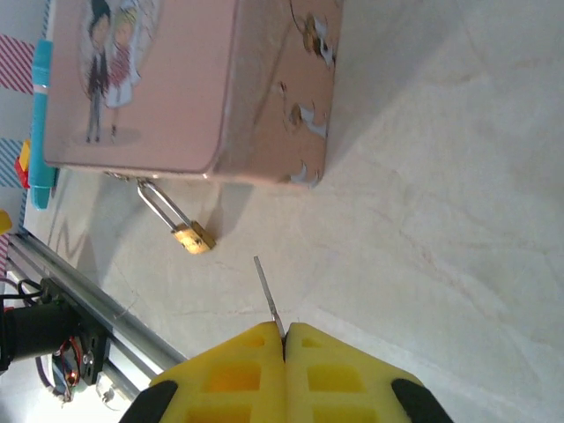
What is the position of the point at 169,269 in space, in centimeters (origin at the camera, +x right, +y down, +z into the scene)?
(-10.1, 5.3, 32.2)

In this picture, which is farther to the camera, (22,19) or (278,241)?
(22,19)

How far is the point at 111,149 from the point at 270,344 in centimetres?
19.4

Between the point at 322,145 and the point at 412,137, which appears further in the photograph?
the point at 322,145

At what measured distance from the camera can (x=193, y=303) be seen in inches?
11.74

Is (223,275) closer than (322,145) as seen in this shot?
No

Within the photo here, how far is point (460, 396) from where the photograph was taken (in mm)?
166

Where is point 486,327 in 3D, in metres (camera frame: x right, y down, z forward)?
(0.098, 0.054, 0.161)

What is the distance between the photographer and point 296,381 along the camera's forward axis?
64 mm

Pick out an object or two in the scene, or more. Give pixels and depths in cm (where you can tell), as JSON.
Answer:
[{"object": "padlock", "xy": [192, 236], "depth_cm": 27.2}, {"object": "key", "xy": [269, 295]}]

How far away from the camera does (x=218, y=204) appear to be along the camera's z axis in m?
0.283

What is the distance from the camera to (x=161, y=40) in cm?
19.2

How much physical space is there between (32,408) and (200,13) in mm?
638

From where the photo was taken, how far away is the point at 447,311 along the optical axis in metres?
0.172

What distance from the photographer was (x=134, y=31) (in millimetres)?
213

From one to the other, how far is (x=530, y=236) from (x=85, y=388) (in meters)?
0.479

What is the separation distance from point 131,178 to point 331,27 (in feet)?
0.856

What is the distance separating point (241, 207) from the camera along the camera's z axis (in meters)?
0.266
